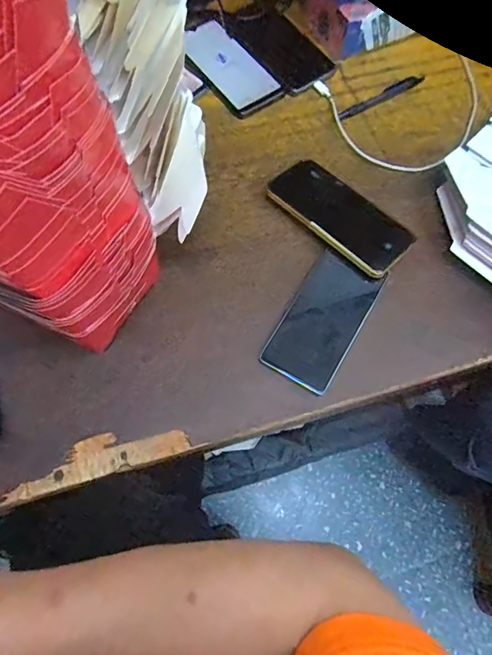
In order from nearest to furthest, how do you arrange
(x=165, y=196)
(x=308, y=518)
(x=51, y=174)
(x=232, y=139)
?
(x=51, y=174)
(x=165, y=196)
(x=232, y=139)
(x=308, y=518)

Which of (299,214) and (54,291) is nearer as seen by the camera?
(54,291)

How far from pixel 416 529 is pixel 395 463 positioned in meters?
0.165

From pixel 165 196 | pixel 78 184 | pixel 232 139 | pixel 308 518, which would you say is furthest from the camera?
pixel 308 518

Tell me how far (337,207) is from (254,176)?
111mm

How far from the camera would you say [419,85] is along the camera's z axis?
594 millimetres

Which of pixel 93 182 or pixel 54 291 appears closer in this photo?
pixel 93 182

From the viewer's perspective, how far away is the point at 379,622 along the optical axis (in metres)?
0.245

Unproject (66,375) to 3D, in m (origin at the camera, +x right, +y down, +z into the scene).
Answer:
(-0.185, 0.050, 0.449)

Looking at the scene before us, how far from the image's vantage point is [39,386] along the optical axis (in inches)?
17.28

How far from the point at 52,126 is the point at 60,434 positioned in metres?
0.304

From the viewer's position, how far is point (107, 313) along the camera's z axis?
391 millimetres

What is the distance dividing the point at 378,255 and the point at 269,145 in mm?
206

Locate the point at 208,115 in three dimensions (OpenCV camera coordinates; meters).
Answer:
(-0.048, -0.271, 0.555)

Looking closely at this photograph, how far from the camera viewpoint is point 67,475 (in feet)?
1.320

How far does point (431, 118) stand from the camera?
57.4 cm

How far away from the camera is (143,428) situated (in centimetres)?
44.3

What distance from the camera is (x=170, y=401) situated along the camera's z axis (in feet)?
1.481

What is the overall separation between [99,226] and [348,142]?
1.225ft

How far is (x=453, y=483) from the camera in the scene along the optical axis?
3.697 ft

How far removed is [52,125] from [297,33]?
566mm

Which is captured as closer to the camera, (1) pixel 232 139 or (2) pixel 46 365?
(2) pixel 46 365

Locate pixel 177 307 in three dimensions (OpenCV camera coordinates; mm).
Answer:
(-74, -22, 469)
